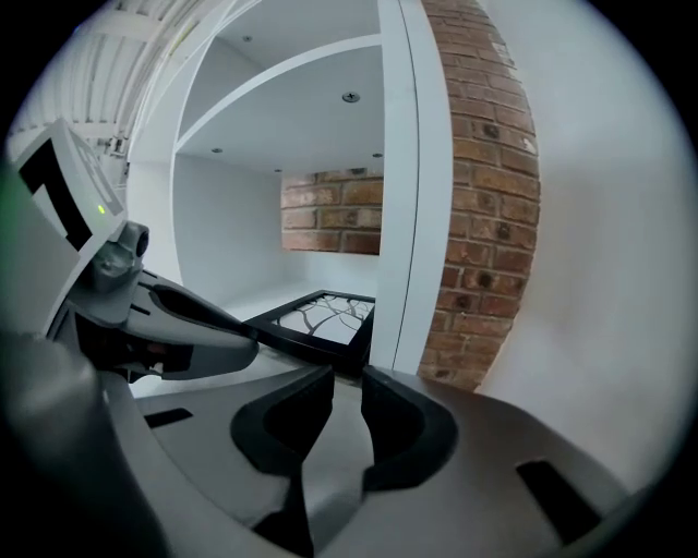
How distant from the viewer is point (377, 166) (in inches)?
10.73

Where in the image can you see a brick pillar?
(484, 196)

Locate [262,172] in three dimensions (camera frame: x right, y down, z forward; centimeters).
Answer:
(-17.4, -21.8, 27.2)

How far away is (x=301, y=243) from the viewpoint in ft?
1.503

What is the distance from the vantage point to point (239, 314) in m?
0.239

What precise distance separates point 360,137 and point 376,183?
198 mm

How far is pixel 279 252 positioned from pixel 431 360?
509mm

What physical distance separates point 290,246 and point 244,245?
0.624ft

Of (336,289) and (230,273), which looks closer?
(230,273)

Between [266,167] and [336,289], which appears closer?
[266,167]

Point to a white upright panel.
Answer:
(412, 196)

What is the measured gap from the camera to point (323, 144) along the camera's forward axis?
0.620 ft

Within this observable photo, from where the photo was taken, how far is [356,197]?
38.0 centimetres

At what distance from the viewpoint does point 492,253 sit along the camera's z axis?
293 mm

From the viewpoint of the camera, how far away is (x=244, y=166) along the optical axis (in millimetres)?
228

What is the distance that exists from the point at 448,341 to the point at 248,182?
599 mm

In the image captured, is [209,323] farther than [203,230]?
No

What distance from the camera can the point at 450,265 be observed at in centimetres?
34.6

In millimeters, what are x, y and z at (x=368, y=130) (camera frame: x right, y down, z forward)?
(22, -178, 153)
